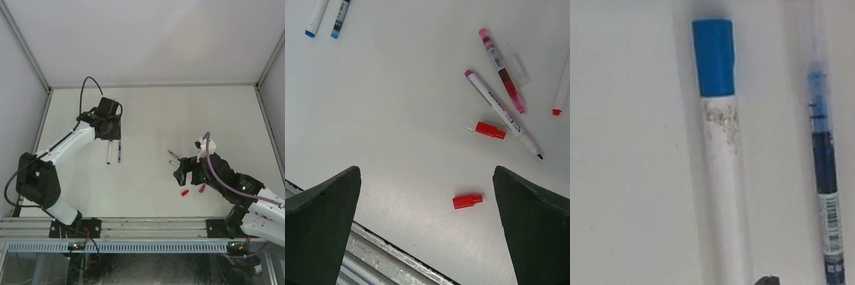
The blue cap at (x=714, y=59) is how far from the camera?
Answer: 0.244 m
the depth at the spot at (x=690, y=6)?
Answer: 0.253 m
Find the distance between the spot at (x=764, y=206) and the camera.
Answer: 0.262 m
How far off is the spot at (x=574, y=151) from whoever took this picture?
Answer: 0.271 m
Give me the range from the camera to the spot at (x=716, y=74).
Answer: 0.245 m
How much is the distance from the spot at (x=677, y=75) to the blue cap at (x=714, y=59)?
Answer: 0.022 m
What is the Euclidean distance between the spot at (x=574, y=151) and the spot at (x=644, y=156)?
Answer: 0.030 m
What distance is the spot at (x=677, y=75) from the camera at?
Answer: 0.259 m
